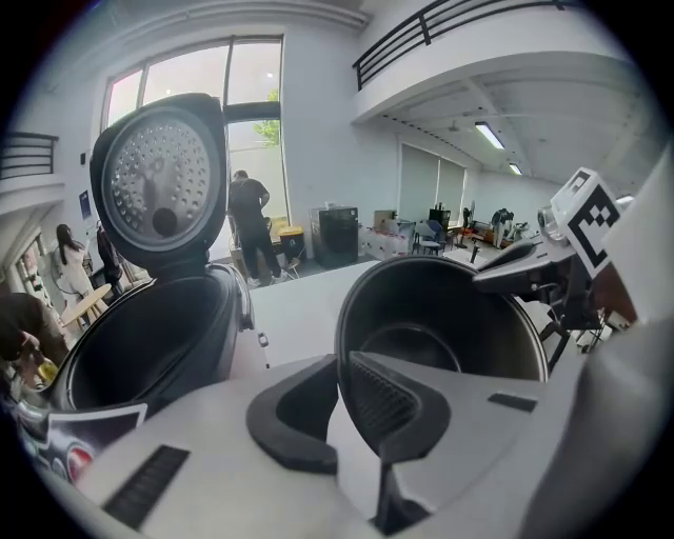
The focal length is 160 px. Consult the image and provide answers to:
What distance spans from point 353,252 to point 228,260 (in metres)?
2.260

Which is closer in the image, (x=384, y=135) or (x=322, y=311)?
(x=322, y=311)

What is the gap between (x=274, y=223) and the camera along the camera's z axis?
2675 mm

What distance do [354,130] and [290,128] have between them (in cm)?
110.6

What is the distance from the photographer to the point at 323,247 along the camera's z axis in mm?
2133

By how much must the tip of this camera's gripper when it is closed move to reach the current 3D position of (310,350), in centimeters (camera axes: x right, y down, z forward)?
(-6.7, 10.2, 18.9)

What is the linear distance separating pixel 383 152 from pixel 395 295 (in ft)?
11.454

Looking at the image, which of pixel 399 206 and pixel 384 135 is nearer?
pixel 384 135

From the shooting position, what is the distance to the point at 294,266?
236.7cm

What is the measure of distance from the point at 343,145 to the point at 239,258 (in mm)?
2456

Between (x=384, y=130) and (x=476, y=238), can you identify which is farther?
(x=476, y=238)

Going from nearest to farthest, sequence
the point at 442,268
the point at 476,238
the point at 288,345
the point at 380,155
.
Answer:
the point at 442,268 → the point at 288,345 → the point at 380,155 → the point at 476,238

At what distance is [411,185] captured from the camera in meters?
3.201

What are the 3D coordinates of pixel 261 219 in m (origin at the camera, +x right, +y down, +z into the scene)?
(-0.854, -0.588, 1.592)

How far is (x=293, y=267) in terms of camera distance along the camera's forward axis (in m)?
2.351

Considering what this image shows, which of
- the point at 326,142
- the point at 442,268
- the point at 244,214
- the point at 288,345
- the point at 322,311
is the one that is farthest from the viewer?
the point at 326,142

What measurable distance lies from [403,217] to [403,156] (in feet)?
4.501

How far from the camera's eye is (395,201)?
3.173m

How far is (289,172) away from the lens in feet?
7.187

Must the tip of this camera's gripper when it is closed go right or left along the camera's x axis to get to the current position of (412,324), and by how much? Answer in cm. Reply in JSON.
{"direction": "right", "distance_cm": 7.3}

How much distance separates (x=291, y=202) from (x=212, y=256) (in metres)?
1.744

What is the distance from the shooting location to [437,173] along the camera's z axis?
133.14 inches

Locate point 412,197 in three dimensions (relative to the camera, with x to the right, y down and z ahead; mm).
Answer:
(1712, -1786, 3348)

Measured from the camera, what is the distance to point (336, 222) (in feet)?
6.749

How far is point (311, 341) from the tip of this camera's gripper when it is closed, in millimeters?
239

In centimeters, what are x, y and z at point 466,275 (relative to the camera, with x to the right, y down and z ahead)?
(16.9, 0.3, 18.0)

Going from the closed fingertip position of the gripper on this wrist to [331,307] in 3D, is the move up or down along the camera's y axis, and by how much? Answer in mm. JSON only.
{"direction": "down", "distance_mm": 41}
